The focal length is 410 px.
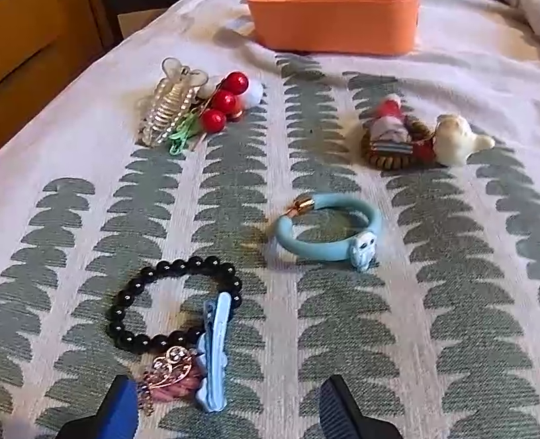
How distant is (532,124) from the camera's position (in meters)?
0.317

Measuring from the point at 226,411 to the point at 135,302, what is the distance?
0.084 m

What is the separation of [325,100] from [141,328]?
26.1 cm

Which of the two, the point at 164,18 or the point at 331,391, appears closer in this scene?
the point at 331,391

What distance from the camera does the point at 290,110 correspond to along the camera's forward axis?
0.359 metres

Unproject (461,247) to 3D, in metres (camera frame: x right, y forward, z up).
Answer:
(0.104, 0.204, -0.012)

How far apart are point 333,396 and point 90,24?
174.9 centimetres

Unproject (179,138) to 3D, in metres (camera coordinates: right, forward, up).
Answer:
(-0.071, 0.319, 0.066)

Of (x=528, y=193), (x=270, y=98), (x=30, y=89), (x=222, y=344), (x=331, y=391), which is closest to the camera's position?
(x=331, y=391)

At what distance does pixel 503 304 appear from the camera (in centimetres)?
17.4

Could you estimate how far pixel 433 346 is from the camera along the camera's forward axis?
168 millimetres

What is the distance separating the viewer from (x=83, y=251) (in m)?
0.239

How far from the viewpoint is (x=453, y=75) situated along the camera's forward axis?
15.18 inches

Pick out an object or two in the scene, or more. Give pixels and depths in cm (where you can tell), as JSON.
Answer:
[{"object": "black bead bracelet", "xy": [167, 307]}, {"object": "orange bin", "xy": [332, 18], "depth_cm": 40.2}]

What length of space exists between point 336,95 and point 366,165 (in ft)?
0.364

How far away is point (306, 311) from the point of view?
20.1 cm

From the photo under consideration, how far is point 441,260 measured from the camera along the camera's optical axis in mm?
201

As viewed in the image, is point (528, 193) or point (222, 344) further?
point (528, 193)
